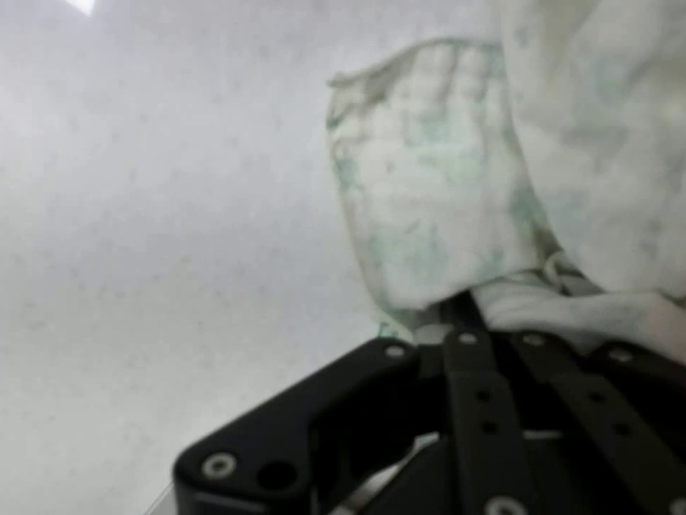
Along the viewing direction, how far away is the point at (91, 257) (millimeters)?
approximately 196mm
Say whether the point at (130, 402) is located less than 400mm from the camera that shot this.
yes
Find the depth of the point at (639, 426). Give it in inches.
approximately 3.4in
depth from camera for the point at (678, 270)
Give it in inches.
approximately 4.9in
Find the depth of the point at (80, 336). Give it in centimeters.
approximately 21.8cm
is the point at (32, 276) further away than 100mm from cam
yes
